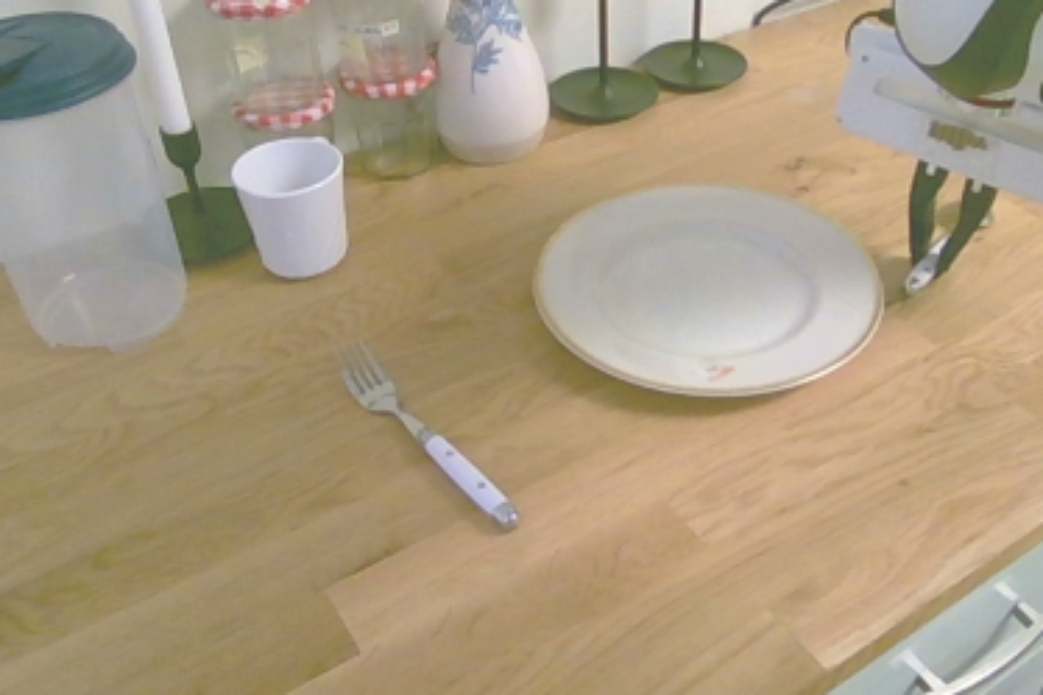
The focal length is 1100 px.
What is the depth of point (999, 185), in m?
0.759
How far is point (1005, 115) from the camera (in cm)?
73.1
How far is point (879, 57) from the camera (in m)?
0.768
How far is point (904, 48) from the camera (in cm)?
60.1
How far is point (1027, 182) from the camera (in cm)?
74.4
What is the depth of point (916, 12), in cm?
58.1
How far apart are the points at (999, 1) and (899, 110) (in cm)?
24.4
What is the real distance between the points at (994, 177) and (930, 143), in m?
0.050
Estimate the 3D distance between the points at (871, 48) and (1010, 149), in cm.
11.8
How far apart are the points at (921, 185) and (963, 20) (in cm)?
26.3
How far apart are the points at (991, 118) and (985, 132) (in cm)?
1.0
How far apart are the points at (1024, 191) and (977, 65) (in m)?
0.214
